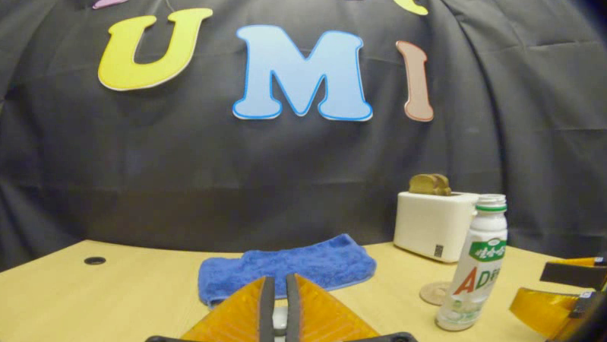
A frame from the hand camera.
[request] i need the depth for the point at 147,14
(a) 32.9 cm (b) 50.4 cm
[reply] (b)
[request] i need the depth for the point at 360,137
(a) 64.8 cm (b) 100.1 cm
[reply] (a)
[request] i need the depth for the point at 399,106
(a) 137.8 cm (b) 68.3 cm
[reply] (b)
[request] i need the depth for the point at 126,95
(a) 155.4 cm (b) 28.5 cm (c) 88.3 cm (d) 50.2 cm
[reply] (d)
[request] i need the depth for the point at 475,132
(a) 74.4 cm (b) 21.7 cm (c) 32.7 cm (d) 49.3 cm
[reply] (a)
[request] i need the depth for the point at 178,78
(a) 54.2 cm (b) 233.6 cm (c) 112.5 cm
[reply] (a)
